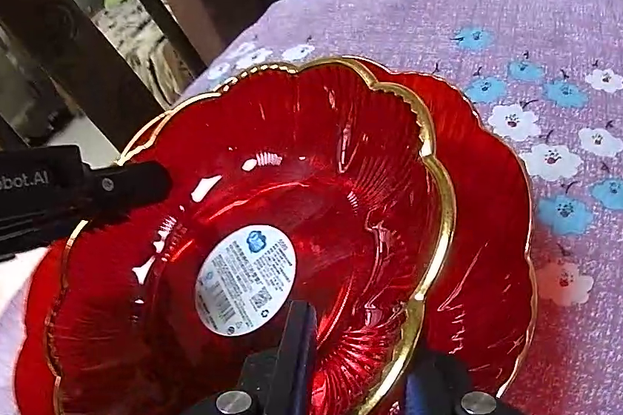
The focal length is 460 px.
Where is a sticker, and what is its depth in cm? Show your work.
Position in the image: (249, 274)
Edge pixels: (211, 331), (279, 230)
Apparent size = √((279 − 211)² + (331 − 230)²) = 122 px
Real size ≈ 4.7 cm
Depth = focal length × real size / apparent size = 460 × 4.7 / 122 = 17.7 cm
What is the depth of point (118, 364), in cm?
14.7
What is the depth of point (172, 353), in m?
0.16
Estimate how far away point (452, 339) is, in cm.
10.7
